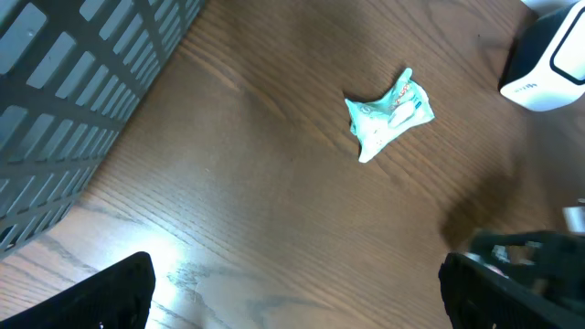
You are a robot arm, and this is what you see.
Left/right offset of the teal packet with respect to the end effector? Tell me briefly. -> 11.1 centimeters right, more or less.
What is the depth value of the teal packet? Tell me briefly. -> 36.2 centimeters or so.
